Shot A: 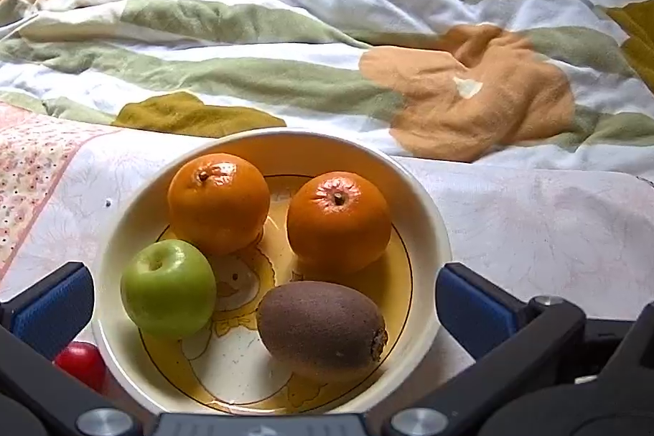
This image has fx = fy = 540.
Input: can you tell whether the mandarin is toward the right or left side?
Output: Left
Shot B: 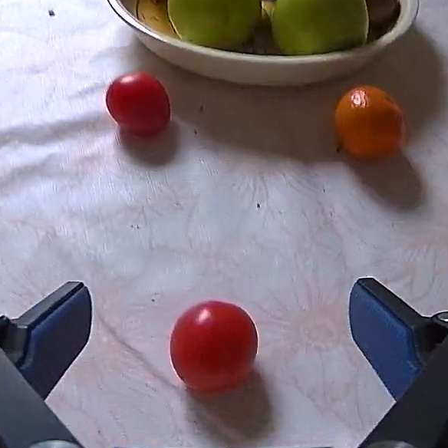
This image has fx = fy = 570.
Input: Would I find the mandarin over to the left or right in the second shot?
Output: Right
